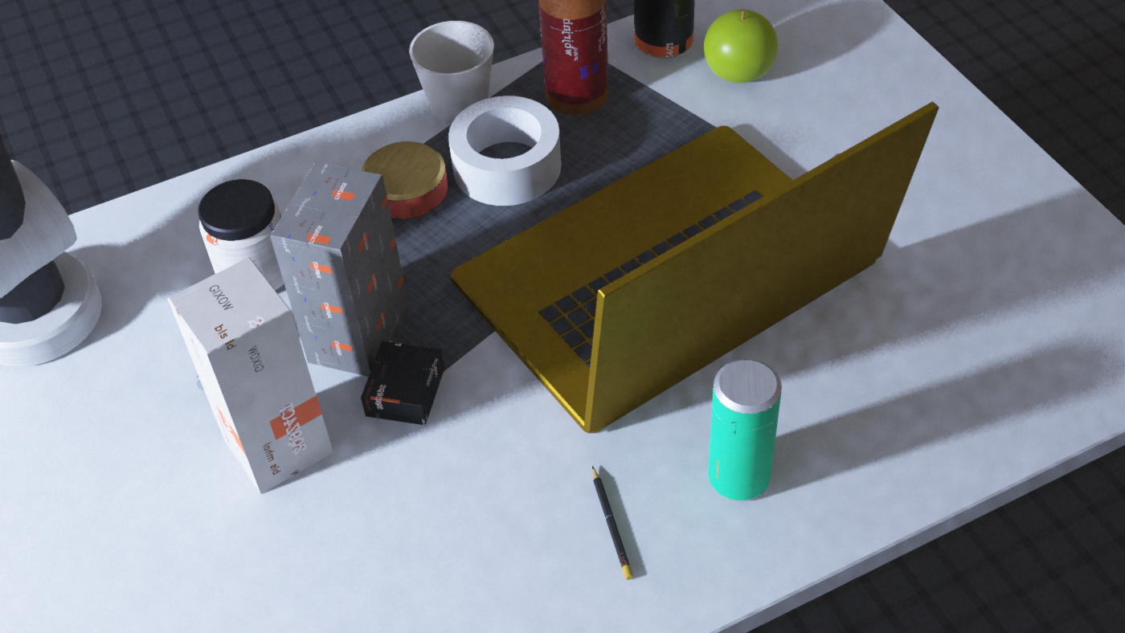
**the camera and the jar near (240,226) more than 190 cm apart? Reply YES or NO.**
NO

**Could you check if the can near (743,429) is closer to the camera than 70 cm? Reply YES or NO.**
NO

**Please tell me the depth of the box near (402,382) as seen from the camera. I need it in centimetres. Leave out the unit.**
124

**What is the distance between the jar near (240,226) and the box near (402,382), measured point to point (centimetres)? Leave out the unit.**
21

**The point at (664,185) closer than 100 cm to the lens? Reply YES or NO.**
NO

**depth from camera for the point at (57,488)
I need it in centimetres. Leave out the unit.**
122

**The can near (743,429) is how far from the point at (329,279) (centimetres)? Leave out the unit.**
37

